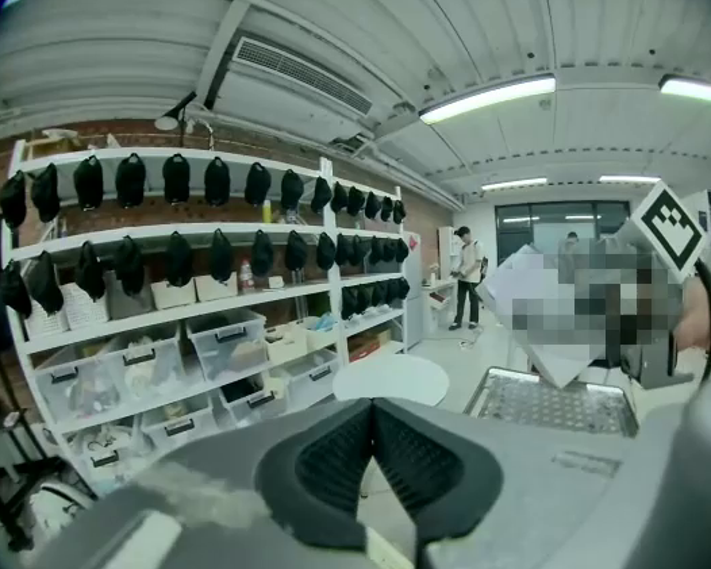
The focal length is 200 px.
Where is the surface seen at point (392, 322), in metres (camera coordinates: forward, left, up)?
(2.407, -0.449, -0.459)

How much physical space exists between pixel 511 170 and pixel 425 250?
2141 mm

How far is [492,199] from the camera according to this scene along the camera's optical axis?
13.814ft

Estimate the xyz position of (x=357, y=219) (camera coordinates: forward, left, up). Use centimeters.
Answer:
(243.8, -2.1, 79.4)

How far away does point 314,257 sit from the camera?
2.078 metres

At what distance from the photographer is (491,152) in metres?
2.499

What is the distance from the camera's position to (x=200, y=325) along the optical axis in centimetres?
113.8

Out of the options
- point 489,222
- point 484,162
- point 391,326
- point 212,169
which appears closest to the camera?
point 212,169

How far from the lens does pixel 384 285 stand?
6.360 ft

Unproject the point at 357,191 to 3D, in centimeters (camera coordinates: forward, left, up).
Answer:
(162.6, -1.2, 77.9)

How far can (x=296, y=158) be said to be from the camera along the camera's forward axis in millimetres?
1952

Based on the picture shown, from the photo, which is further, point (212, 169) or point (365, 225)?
point (365, 225)

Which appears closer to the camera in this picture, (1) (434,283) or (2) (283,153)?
(2) (283,153)

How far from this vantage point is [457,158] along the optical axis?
9.421 feet

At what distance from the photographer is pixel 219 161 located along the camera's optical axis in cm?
91.8

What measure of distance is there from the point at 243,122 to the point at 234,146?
232 millimetres

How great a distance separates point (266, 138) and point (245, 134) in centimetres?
21.8

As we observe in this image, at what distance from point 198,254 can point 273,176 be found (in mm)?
834

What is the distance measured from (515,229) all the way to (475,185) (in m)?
1.464

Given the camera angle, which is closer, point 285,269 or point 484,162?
point 285,269

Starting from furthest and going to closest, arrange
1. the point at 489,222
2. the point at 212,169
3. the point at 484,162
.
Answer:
1. the point at 489,222
2. the point at 484,162
3. the point at 212,169

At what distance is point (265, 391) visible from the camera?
108.6 cm

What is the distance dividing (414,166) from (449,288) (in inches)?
91.35
